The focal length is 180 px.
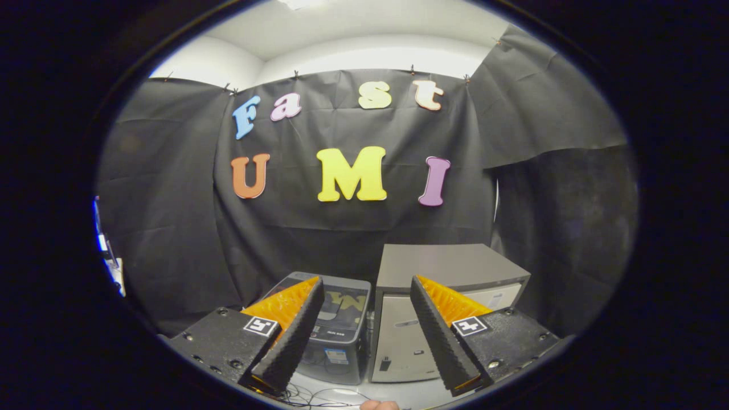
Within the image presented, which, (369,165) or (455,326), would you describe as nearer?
(455,326)

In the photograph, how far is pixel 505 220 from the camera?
2.441 feet

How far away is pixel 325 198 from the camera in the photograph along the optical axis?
94.7cm

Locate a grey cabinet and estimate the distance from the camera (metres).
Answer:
[450, 273], 0.394 metres

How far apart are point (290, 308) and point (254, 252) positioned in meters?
1.22

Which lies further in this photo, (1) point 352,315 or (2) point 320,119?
(2) point 320,119

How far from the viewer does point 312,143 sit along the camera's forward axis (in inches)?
36.56

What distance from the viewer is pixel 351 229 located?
970 mm

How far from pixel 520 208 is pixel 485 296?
1.893ft

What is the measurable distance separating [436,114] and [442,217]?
68.9 cm

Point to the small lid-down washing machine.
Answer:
(333, 327)

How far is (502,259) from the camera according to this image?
1.424 ft

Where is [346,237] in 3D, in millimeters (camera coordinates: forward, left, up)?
(982, 126, -185)

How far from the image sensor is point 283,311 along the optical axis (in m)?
0.08

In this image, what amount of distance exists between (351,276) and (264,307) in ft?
3.35

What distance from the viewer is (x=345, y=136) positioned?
35.99 inches

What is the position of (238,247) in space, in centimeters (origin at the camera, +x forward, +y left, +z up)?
(104.1, 94.9, -33.5)

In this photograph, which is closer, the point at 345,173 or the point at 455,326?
the point at 455,326

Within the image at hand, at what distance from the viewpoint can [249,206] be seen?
1.00m
